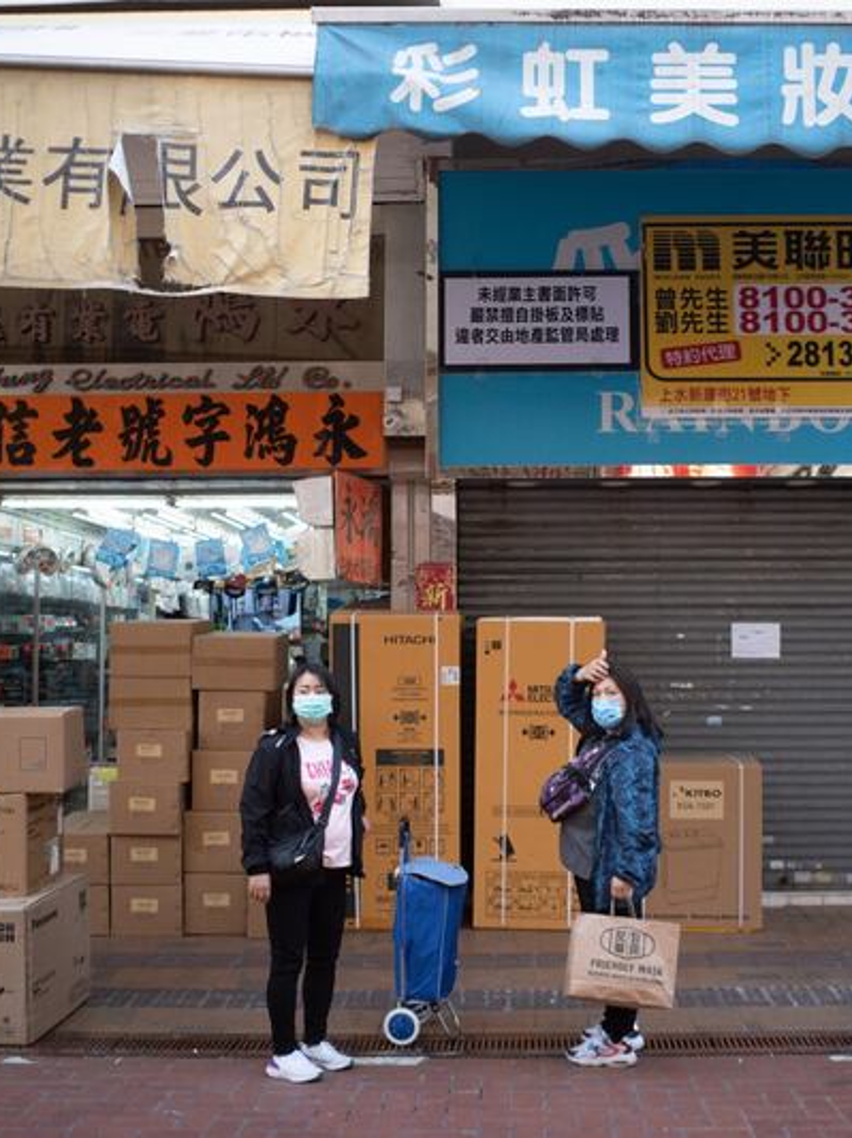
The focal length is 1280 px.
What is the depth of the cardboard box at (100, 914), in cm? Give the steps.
Edges: (98, 885), (100, 937)
True span ≈ 33.0 cm
Apparent span = √((100 − 98)² + (937 − 885)²) = 52 px
Distance from the camera = focal length × true span / apparent span = 1280 × 33.0 / 52 = 812.3 cm
